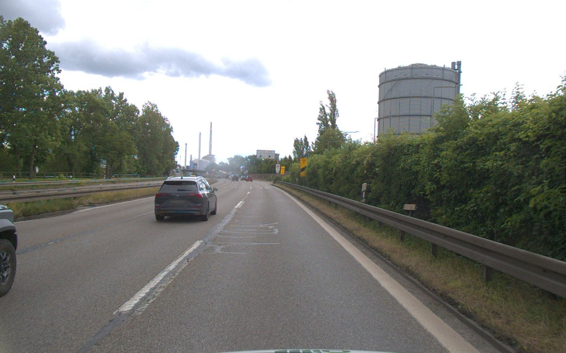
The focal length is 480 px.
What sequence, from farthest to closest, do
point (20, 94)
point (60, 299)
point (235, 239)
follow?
point (20, 94)
point (235, 239)
point (60, 299)

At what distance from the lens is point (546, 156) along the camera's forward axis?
6.33 meters

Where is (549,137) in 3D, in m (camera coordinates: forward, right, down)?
(5.87, 3.24, -0.43)

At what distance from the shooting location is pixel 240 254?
9.40 m

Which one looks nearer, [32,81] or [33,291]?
[33,291]

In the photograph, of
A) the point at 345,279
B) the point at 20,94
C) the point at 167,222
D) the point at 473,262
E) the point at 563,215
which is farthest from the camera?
the point at 20,94

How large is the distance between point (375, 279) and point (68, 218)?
47.4 ft

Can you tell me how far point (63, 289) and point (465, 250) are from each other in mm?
5463

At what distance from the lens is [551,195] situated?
498 centimetres

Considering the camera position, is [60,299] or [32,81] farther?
[32,81]

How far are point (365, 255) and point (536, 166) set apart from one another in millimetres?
4004

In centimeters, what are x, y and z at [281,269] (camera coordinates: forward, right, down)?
(789, -10, 152)

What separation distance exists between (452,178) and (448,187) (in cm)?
132

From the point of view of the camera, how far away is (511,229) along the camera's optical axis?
6747 mm

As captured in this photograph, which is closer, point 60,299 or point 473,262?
point 60,299

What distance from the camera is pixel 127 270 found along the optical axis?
762cm

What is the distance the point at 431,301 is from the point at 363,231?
248 inches

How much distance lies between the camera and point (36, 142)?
5131 cm

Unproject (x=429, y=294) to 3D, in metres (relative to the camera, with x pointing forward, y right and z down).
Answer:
(6.22, 1.85, 1.50)

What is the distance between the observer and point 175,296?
607cm

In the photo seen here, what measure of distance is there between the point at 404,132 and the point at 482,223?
24.4 feet

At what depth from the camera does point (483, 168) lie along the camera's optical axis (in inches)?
291

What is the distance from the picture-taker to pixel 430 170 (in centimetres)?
990
